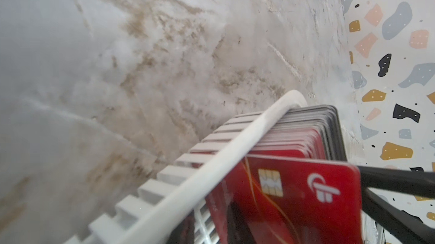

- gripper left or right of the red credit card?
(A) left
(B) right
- A
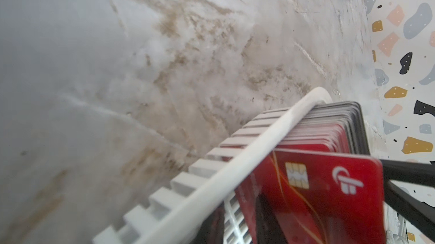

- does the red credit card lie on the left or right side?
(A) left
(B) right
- B
